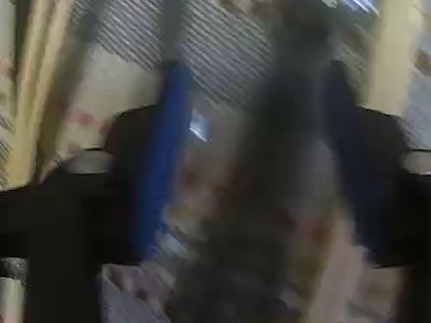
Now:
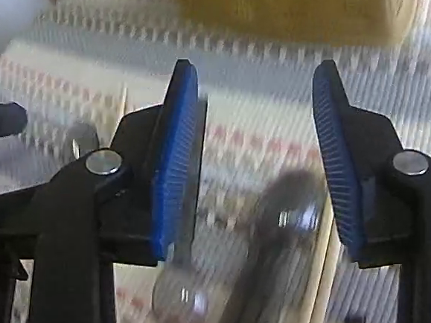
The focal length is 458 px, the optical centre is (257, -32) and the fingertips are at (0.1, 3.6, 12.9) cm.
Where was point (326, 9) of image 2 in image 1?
out of view
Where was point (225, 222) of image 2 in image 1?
[233, 0]
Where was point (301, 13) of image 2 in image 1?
out of view
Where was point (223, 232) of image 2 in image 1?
[231, 16]
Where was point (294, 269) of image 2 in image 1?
[338, 74]
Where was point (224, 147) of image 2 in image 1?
out of view
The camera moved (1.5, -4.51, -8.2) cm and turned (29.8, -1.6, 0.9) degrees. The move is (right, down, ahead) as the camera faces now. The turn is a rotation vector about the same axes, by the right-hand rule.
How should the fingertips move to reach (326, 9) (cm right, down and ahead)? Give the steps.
Match in image 1: out of view, so can't triangulate
Estimated depth: about 28.2 cm
Right of the camera = (x - centre x) * depth / focal length = (326 - 257) * 28.2 / 458 = 4.2 cm
Down from the camera = (y - centre y) * depth / focal length = (9 - (-32)) * 28.2 / 458 = 2.5 cm
Offset = (right, down, depth) - fingertips = (4.2, 2.5, 28.2) - (0.1, 3.6, 12.9) = (4.1, -1.1, 15.3) cm
Between the fingers? no
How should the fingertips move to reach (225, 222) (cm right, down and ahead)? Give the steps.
Match in image 1: (233, 0)
Lens distortion: too large to triangulate
Estimated depth: about 23.1 cm
Right of the camera: about -1.8 cm
Down from the camera: about 14.4 cm
Offset = (right, down, depth) - fingertips = (-1.8, 14.4, 23.1) - (0.1, 3.6, 12.9) = (-1.9, 10.8, 10.2) cm
Between the fingers? no
